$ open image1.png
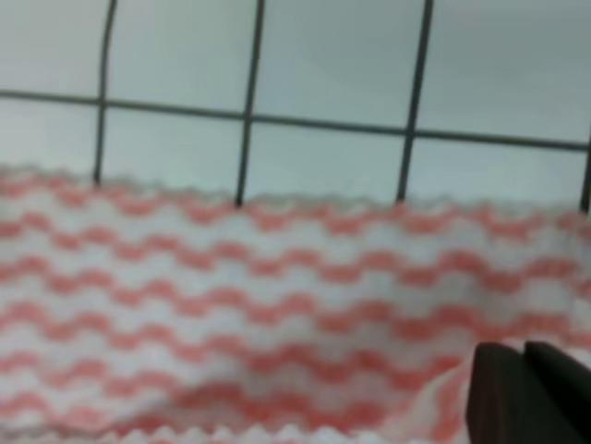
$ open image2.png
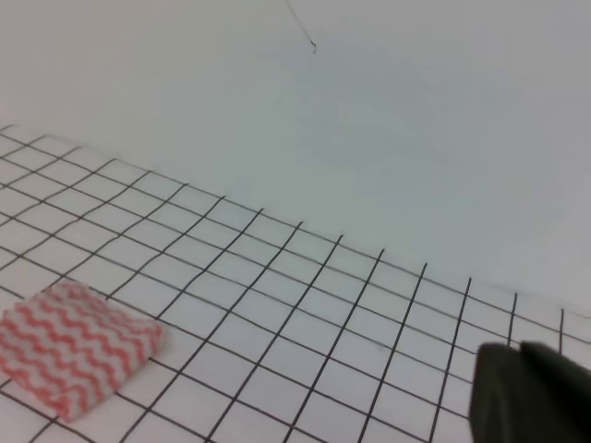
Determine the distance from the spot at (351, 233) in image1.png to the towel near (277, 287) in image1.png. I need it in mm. 28 millimeters
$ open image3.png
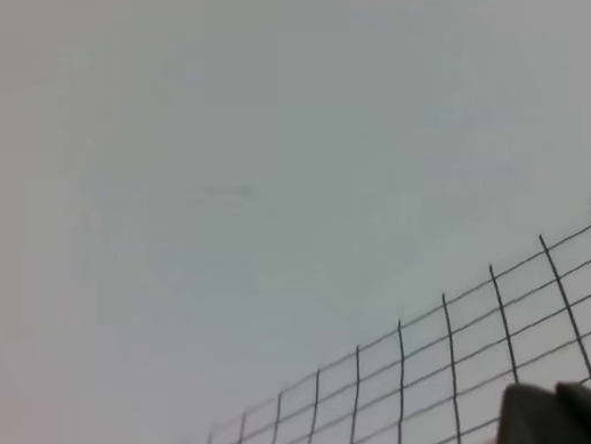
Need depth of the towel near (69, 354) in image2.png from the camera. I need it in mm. 417 millimeters
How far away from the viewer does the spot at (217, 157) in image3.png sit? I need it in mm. 599 millimeters
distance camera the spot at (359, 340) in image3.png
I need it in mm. 666 millimeters
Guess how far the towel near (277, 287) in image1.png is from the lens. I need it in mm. 171 millimeters
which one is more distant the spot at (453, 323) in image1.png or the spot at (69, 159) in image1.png the spot at (69, 159) in image1.png
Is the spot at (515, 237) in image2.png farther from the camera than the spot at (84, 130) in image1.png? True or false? true
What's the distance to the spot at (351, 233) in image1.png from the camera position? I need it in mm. 166 millimeters
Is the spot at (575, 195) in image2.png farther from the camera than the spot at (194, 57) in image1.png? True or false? true
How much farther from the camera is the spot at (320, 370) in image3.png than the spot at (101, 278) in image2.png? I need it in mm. 188 millimeters
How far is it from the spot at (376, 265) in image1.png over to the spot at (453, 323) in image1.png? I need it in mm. 27 millimeters
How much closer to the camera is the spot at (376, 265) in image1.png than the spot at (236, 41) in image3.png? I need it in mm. 388 millimeters
